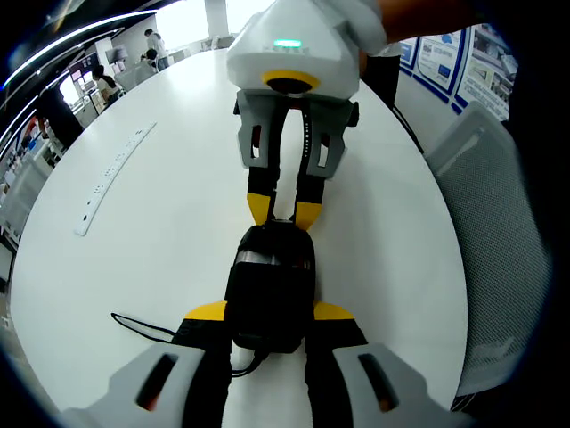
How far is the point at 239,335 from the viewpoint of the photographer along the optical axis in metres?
0.08

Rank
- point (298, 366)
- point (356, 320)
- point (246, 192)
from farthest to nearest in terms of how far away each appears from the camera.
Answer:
point (246, 192)
point (356, 320)
point (298, 366)

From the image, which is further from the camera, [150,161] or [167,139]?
[167,139]

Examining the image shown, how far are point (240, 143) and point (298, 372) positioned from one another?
197mm

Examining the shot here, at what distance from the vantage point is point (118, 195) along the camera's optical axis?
0.711 ft

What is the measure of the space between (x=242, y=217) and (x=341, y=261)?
4.37 inches

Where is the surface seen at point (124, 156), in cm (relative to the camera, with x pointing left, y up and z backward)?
(30.4, 12.0, -27.1)

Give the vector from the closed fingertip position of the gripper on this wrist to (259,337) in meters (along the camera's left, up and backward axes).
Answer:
(0.012, -0.002, 0.036)

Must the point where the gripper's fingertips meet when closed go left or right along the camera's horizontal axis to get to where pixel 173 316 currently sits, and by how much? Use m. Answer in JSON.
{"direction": "left", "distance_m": 0.100}

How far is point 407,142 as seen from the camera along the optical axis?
293 millimetres

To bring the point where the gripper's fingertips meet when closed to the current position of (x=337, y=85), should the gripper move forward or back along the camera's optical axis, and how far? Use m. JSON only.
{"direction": "back", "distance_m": 0.045}

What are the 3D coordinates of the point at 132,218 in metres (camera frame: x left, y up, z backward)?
(0.190, -0.003, -0.195)

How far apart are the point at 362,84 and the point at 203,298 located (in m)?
0.74

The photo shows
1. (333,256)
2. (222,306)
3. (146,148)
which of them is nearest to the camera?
(222,306)

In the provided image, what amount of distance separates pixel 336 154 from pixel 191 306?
180 millimetres

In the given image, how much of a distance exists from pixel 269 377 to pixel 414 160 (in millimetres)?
379

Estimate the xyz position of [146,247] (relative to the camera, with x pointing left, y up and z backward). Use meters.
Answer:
(0.148, -0.035, -0.175)

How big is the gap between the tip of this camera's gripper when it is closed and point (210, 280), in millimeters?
79

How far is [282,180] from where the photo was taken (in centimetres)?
22.5

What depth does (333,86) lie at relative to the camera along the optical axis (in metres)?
0.07

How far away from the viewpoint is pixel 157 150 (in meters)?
0.27

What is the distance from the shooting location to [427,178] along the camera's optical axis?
239 mm

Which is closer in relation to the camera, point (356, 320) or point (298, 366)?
point (298, 366)

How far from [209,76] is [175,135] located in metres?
0.43

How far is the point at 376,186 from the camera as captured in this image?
223 millimetres

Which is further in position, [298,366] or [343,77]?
[298,366]

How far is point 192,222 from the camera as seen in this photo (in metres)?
0.19
